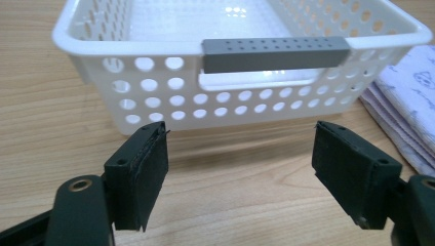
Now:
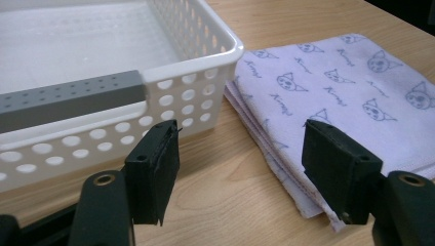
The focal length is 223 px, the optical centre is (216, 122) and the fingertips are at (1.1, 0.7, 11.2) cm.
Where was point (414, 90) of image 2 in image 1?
out of view
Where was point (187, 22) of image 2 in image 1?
[329, 8]
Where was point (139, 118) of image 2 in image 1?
[303, 86]
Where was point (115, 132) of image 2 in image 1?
[277, 96]
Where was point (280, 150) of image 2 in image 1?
[433, 142]
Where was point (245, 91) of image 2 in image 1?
[385, 82]
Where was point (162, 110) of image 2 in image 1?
[323, 83]
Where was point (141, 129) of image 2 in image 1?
[294, 98]
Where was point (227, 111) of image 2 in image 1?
[355, 99]
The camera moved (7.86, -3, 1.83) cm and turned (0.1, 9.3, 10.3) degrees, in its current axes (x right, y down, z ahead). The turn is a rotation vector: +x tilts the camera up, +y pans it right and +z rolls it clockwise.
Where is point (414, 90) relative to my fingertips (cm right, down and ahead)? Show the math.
Same point in image 1: out of view, so can't triangulate
Depth ≈ 21.5 cm
Right of the camera ≈ 19.4 cm
Down from the camera ≈ -3.1 cm
From the fingertips = (right, down, depth) - fingertips = (19.4, -3.1, 21.5) - (1.1, 0.7, 11.2) = (18.3, -3.8, 10.3) cm
Would the fingertips close on that exact spot? no
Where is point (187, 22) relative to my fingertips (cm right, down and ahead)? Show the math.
Same point in image 1: (329, 8)
Lens distortion: small
With the camera's turn undone = (329, 8) rotated by (-0.1, -9.3, -10.3) degrees = (266, 1)
Disparity in x = 266 - 187 = 79 px
Pixels from centre = 266 - 216 = 50 px
Depth = (focal length × move right - pixels from centre × move ahead) / disparity = (223 × 7.86 - 50 × 1.83) / 79 = (1752.78 - 91.5) / 79 = 1661.28 / 79 = 21.0 cm
Right of the camera = (x - centre x) × depth / focal length = (187 - 216) × 21.0 / 223 = -2.7 cm
Down from the camera = (y - centre y) × depth / focal length = (22 - 122) × 21.0 / 223 = -9.4 cm
From the fingertips = (right, down, depth) - fingertips = (-2.7, -9.4, 21.0) - (1.1, 0.7, 11.2) = (-3.8, -10.1, 9.8) cm
Would the fingertips close on that exact spot? no
